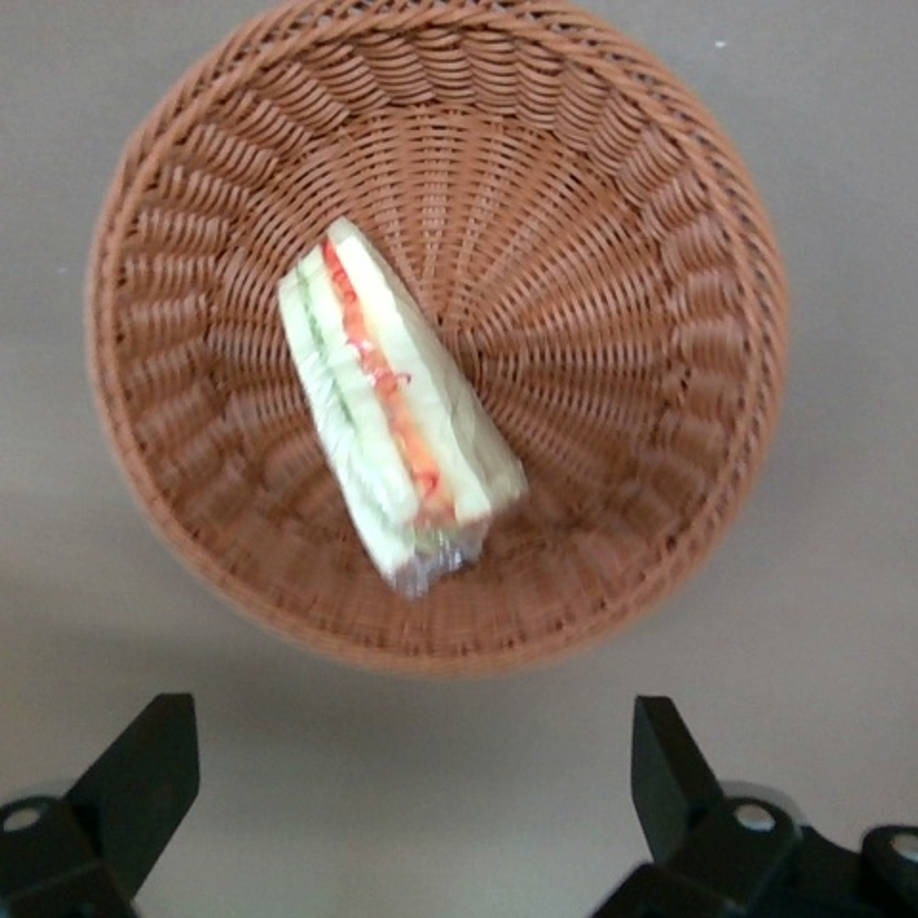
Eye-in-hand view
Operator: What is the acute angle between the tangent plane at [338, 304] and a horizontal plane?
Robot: 41 degrees
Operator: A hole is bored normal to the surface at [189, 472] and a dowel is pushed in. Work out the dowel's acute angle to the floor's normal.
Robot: 56 degrees
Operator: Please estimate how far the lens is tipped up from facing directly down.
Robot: 18 degrees
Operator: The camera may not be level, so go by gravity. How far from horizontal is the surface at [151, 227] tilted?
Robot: 56 degrees
